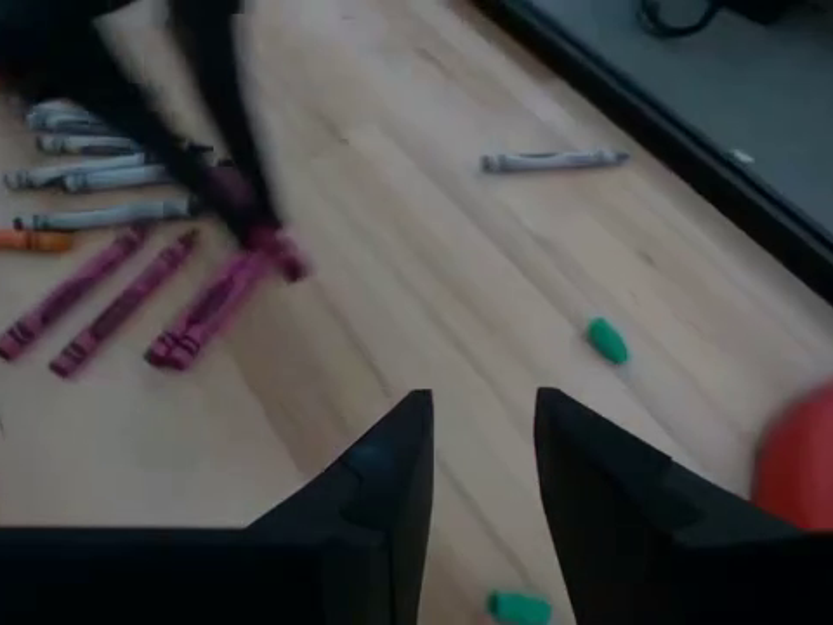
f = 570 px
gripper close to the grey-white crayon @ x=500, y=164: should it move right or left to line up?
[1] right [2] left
1
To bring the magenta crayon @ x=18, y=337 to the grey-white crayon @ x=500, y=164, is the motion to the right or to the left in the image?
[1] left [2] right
2
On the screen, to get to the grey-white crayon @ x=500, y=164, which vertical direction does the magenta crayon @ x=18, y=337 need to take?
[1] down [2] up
2
